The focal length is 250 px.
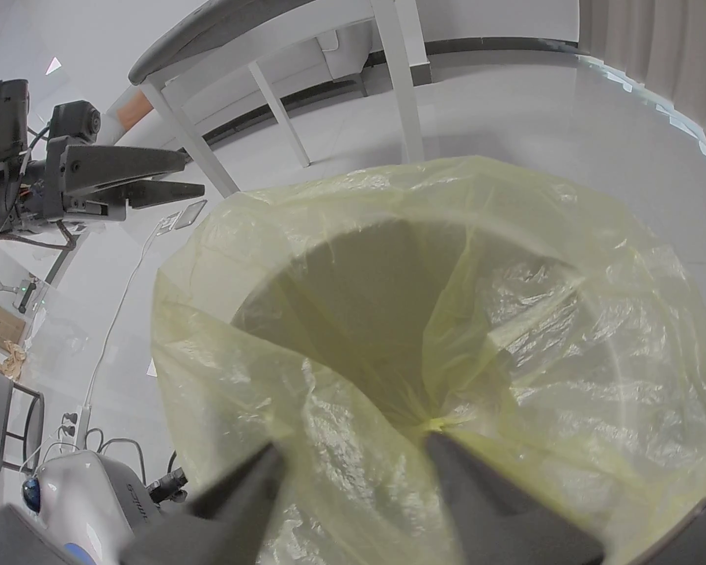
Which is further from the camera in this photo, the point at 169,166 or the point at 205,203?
the point at 205,203

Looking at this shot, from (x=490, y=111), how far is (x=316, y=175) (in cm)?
60.4

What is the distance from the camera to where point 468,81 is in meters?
0.891

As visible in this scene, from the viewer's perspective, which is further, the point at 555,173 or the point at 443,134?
the point at 443,134

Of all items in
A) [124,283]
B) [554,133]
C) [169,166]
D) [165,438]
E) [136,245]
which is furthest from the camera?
[136,245]

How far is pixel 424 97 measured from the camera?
872 millimetres

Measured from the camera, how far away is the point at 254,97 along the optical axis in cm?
106.0

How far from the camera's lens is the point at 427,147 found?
641 millimetres

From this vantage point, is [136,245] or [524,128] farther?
[136,245]

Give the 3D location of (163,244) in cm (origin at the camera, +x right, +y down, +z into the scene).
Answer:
(-73.2, -16.1, 85.2)

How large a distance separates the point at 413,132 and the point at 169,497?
61.4cm

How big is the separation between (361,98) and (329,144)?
1.468 ft

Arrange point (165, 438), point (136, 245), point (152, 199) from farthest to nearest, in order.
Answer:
point (136, 245) → point (165, 438) → point (152, 199)

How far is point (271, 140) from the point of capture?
1.063m

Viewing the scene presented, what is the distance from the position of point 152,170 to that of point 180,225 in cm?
96.8

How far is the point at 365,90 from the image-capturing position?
1.035m

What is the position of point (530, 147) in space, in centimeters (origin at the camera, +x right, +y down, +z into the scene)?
(45.1, -35.7, 53.3)

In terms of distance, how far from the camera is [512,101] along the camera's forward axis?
0.701 meters

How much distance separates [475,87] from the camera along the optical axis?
83.2cm

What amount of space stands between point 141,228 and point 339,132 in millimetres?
1092

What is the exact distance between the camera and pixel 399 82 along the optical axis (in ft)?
0.902

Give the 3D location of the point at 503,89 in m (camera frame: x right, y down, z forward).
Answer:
(0.581, -0.769, 0.776)

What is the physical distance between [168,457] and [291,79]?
140.4cm
